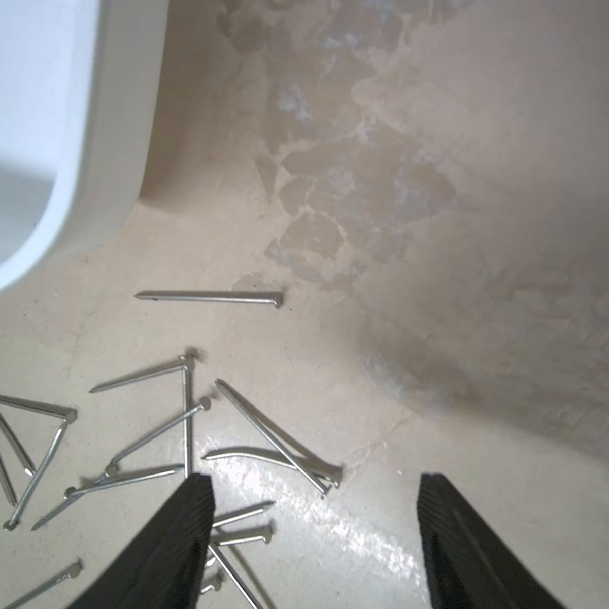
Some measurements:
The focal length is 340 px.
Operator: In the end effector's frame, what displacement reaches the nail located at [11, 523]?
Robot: 18.7 centimetres left, 11.9 centimetres down, 6.6 centimetres forward
